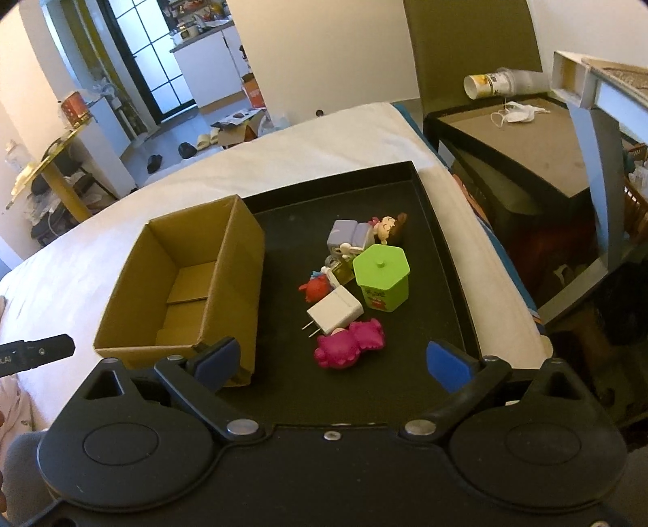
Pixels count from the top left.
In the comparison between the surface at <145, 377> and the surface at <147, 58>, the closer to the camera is the surface at <145, 377>.
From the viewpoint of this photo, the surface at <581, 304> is 447 mm away.
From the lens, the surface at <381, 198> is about 397 mm away.
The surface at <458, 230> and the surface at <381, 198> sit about 119 mm from each other.
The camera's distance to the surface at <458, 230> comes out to 322 mm.
